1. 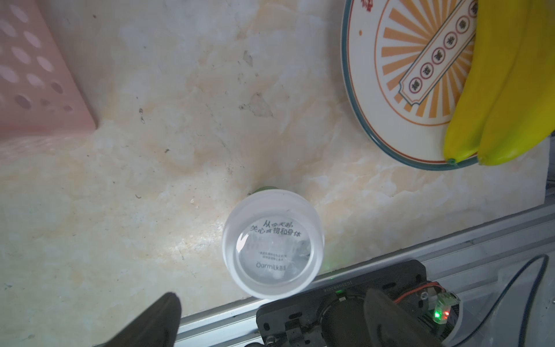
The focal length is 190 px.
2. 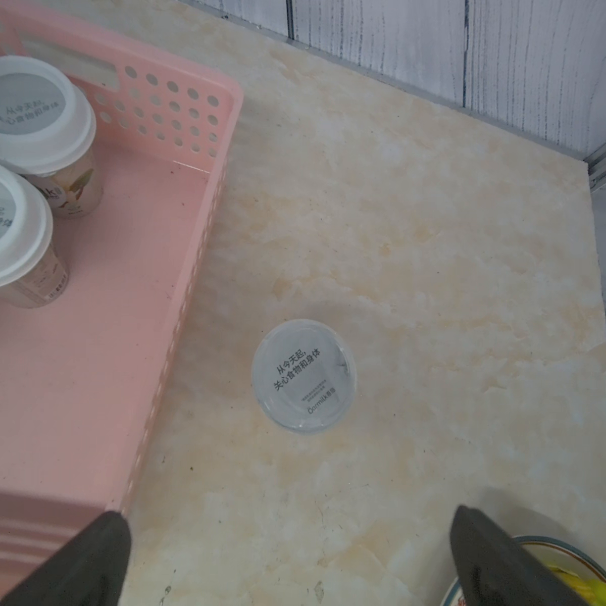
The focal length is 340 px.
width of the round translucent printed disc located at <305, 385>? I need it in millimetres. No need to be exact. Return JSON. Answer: {"result_mm": 70}
